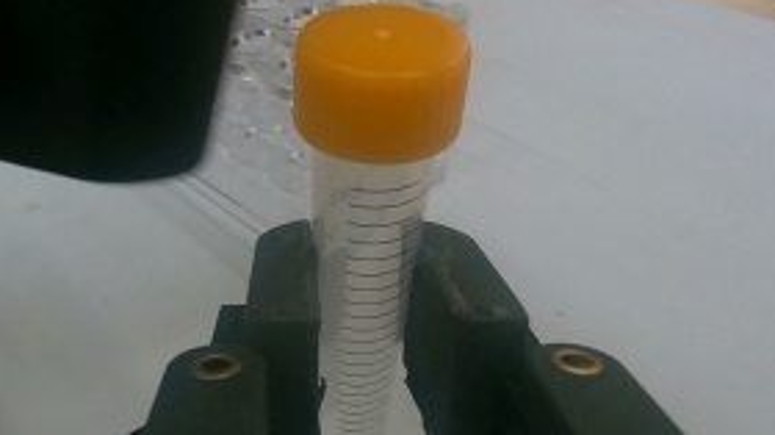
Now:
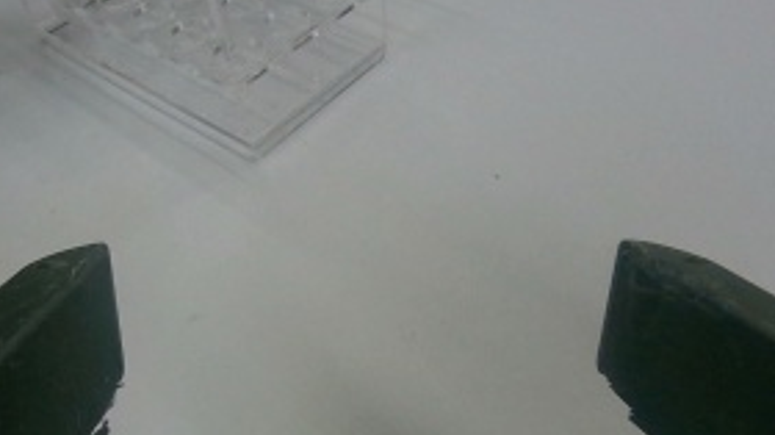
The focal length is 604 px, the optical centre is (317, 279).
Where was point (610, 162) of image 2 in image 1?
[673, 310]
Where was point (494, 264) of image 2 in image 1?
hidden
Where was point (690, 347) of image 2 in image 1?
on the gripper
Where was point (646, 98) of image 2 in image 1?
[706, 247]
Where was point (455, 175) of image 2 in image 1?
hidden
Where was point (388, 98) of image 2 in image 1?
[448, 219]
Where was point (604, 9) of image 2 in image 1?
[659, 153]
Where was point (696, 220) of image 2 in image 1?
[765, 382]
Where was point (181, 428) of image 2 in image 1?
out of view
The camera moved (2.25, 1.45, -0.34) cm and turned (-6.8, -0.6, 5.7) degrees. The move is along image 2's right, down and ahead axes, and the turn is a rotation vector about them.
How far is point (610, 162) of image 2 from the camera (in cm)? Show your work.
Same point in image 1: (673, 310)
Lens distortion: small
With the camera's turn undone = (673, 310) rotated by (6.8, 0.6, -5.7) degrees = (681, 202)
Disparity in x = 681 - 610 = 71 px
Pixels from centre = 681 - 317 = 364 px
Depth = (focal length · move right - pixels from centre · move ahead) / disparity = (604 · 2.25 - 364 · (-0.34)) / 71 = (1359 - (-123.76)) / 71 = 1482.76 / 71 = 20.9 cm
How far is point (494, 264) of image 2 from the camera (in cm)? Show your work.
Same point in image 1: hidden, so can't triangulate
Depth by eye ≈ 18.7 cm
